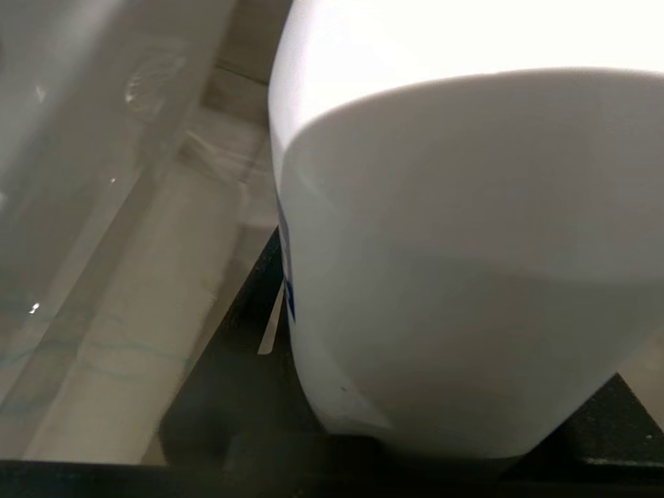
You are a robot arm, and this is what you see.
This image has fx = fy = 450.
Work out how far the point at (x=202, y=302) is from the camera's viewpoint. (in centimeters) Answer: approximately 50.3 cm
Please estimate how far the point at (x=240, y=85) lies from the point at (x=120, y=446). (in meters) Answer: approximately 0.453 m
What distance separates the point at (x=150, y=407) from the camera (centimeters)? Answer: approximately 46.1 cm
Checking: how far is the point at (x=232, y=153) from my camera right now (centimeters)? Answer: approximately 57.2 cm
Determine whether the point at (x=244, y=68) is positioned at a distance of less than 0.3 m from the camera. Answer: no
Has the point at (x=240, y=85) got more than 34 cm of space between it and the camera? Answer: yes
